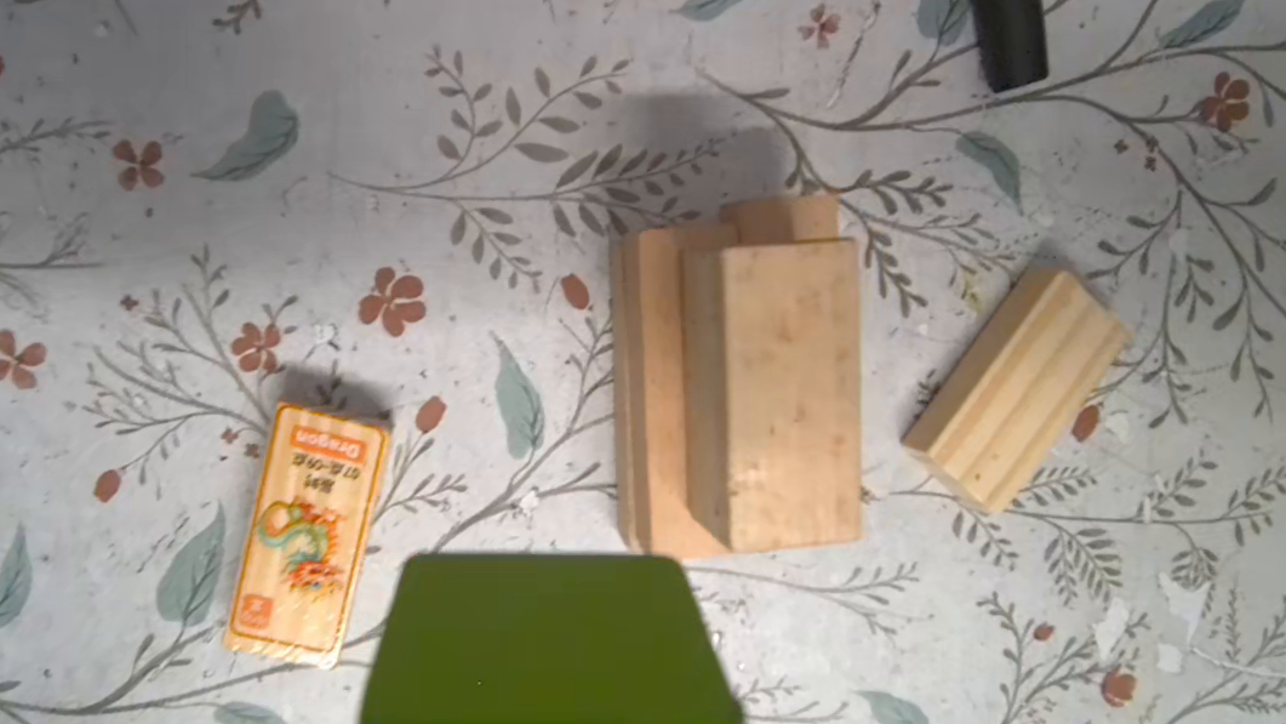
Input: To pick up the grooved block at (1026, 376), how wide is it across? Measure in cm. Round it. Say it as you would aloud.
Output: Three centimetres.
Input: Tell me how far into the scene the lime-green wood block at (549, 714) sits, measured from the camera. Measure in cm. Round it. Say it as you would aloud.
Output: Six centimetres.
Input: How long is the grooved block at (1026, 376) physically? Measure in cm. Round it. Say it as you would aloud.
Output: Six centimetres.
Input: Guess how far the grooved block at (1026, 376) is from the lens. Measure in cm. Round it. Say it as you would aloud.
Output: Twenty-two centimetres.
